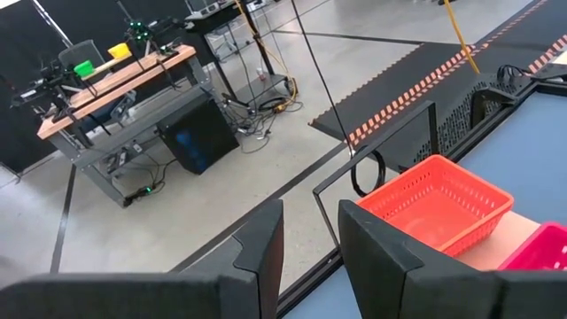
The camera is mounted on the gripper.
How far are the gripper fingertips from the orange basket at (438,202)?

My estimate: 0.345 metres.

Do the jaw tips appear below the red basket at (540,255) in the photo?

No.

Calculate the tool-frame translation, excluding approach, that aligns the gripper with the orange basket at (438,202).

Move 0.197 metres to the right and 0.129 metres down.

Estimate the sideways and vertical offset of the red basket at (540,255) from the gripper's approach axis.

In the gripper frame, pointing the fingers straight at the red basket at (540,255) calls for a shift of 0.249 metres to the right and 0.133 metres down.

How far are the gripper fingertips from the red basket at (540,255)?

My estimate: 0.317 metres.

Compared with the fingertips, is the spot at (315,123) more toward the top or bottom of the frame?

The spot at (315,123) is nearer the top of the frame than the fingertips.

